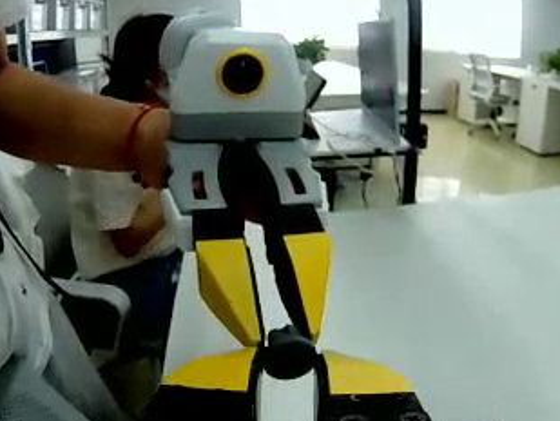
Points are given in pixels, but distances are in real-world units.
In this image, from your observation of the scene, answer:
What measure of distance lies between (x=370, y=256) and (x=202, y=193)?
0.44 metres

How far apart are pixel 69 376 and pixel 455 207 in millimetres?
709

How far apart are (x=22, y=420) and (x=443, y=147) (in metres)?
3.84

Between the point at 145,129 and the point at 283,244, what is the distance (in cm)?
15.6

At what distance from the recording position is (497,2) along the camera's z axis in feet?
12.75

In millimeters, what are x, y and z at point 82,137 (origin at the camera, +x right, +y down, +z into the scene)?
(-168, -59, 291)

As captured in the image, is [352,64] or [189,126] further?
[352,64]

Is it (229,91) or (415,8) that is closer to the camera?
(229,91)

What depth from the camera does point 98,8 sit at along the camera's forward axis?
2.58 meters

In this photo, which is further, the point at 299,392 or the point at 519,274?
the point at 519,274

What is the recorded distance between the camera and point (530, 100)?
3212mm

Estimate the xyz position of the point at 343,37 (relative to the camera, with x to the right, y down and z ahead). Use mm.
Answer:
(732, -1955, 4015)

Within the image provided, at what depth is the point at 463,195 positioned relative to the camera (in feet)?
8.32

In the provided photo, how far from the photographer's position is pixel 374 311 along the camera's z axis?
474mm

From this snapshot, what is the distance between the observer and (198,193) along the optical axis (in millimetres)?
194

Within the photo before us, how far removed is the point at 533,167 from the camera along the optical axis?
9.749ft

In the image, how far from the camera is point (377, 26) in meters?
0.74

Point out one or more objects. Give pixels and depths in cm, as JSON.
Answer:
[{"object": "stopper", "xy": [290, 352], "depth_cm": 11.9}]
